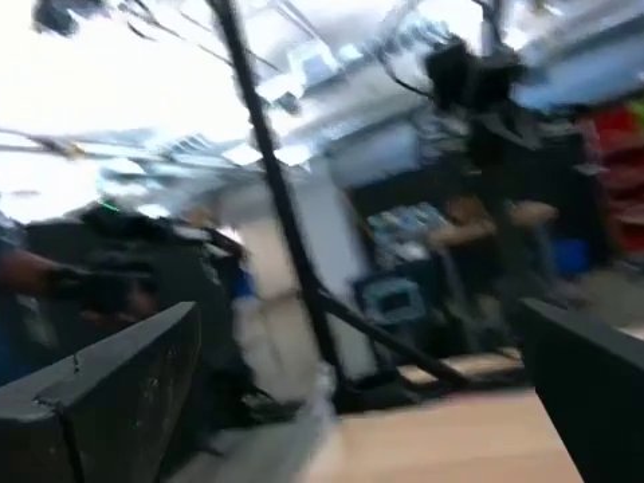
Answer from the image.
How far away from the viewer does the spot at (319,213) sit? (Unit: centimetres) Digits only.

452.2

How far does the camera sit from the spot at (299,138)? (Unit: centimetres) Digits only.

439.5

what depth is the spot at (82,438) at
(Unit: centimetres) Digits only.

6.1

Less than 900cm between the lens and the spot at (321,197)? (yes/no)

Yes.

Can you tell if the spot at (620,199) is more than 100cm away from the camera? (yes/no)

Yes.

